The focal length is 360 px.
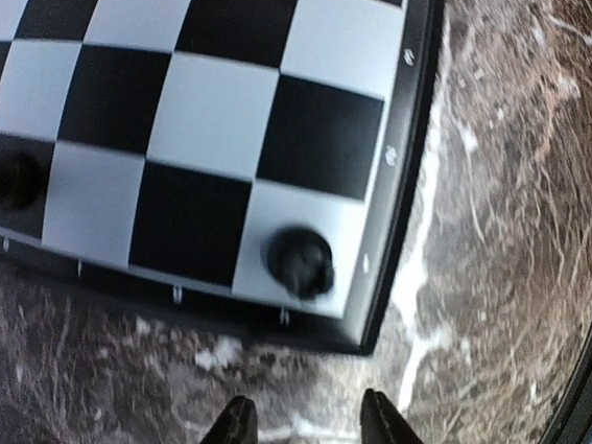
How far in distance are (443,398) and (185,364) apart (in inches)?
4.04

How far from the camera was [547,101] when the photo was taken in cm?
11.8

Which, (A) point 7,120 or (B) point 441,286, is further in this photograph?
(B) point 441,286

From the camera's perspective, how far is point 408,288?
0.120 m

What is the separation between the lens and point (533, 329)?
0.127 m

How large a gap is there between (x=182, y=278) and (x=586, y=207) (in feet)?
0.545

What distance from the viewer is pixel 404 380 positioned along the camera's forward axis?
0.124 metres

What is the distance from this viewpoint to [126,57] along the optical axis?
9.0cm

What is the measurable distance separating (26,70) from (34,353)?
0.352 feet

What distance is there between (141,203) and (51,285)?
0.043 m

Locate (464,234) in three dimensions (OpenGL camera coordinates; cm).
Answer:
(6.1, -0.5, -12.0)

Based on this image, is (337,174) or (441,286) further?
(441,286)

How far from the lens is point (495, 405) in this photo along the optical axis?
0.130m

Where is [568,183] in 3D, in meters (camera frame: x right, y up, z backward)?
(0.117, 0.016, -0.122)

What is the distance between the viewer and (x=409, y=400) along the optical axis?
0.126m

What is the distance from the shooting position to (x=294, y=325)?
101mm

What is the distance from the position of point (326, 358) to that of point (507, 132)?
0.109m

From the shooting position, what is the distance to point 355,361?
0.399 feet

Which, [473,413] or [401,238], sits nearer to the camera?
[401,238]

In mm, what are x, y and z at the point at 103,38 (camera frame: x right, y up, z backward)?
(-58, 55, -88)

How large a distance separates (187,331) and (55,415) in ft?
0.266
